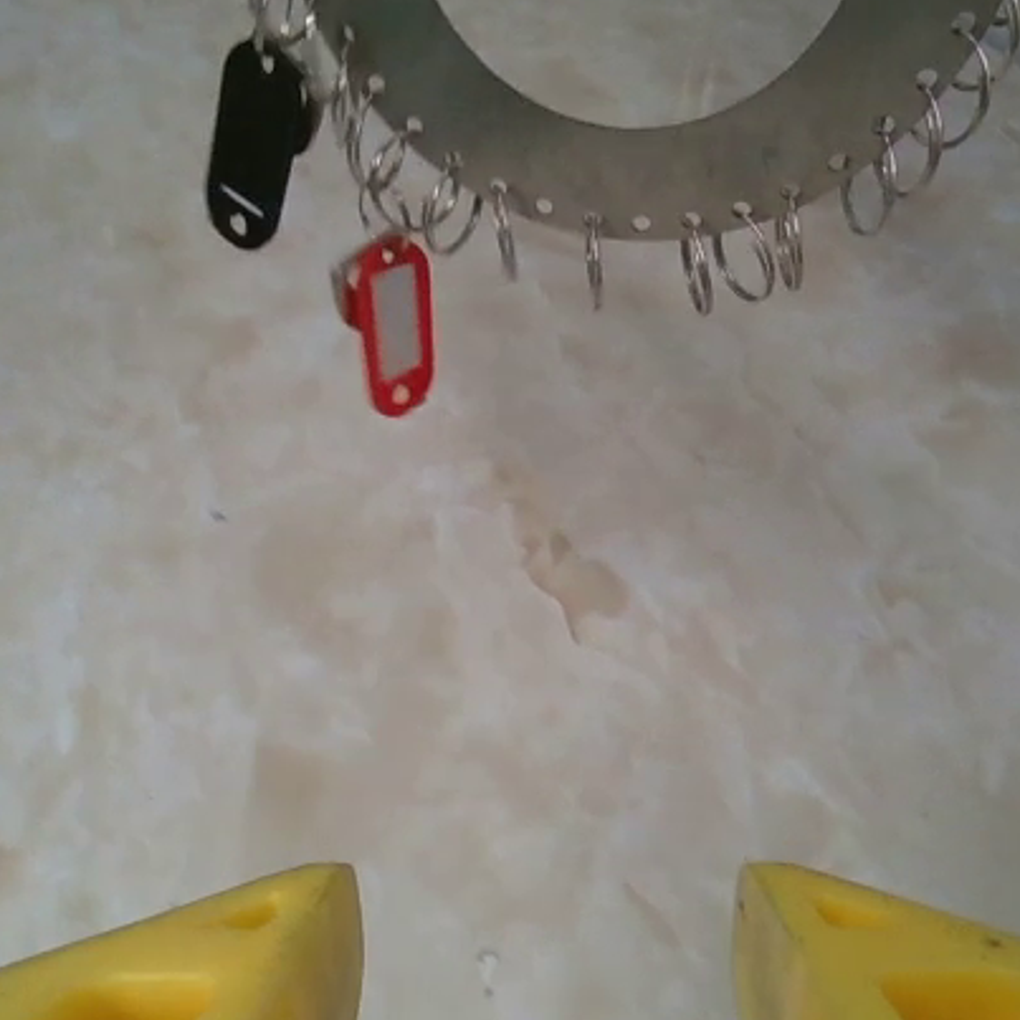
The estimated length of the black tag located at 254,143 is 4.6cm.
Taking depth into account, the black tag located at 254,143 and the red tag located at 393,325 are 5.2cm apart.
